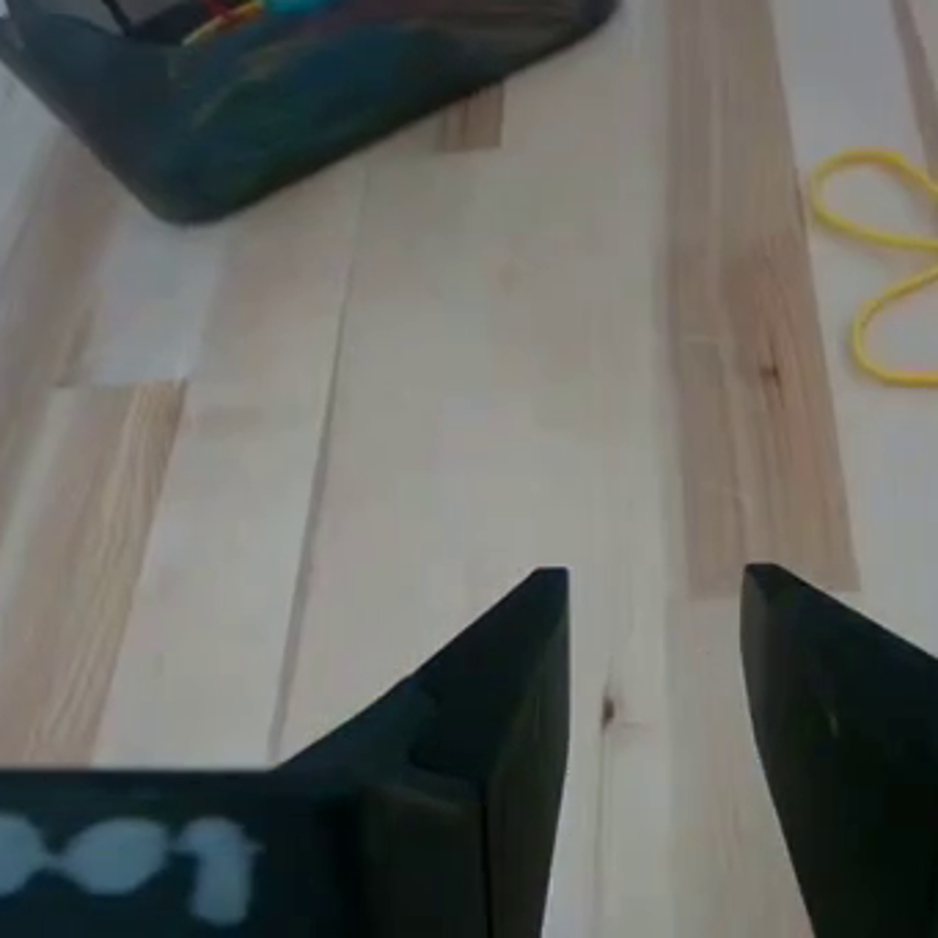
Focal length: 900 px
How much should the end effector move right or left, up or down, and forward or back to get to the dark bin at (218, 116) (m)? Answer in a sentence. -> Along the gripper's own axes, the dark bin is offset from the fingertips by 0.119 metres to the left, 0.059 metres up and 0.184 metres forward.
